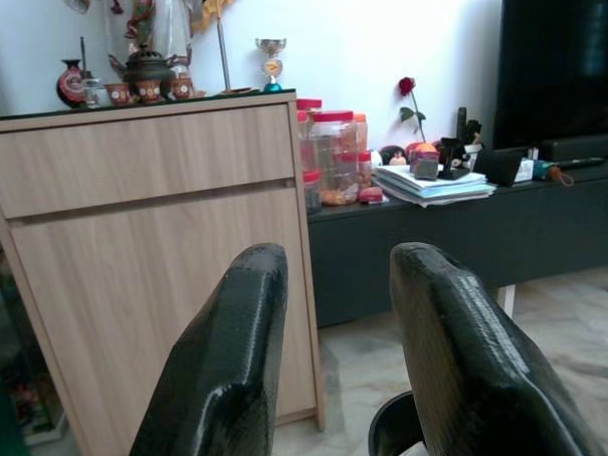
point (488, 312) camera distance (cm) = 6.5
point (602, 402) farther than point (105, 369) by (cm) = 21.6
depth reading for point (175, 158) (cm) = 78.8
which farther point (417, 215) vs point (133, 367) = point (417, 215)
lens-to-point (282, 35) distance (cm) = 129.5
